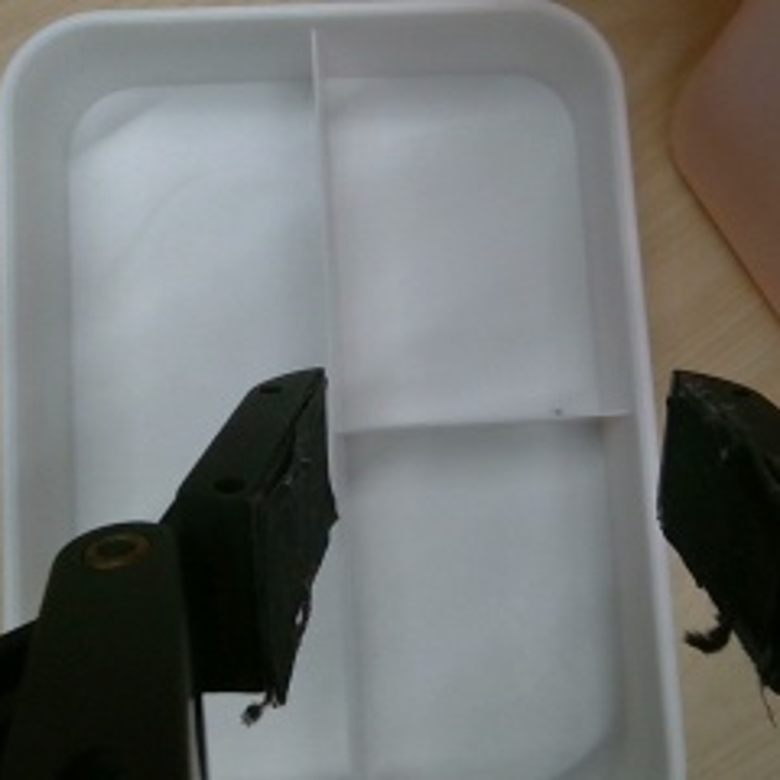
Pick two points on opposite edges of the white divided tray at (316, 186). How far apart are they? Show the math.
Real size ≈ 15.9 cm
Edges: (5, 399), (648, 389)
Size in pixels = √((648 - 5)² + (399 - 389)²) = 643 px
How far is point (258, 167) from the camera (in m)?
0.203
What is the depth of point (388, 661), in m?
0.194
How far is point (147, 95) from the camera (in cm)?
20.3
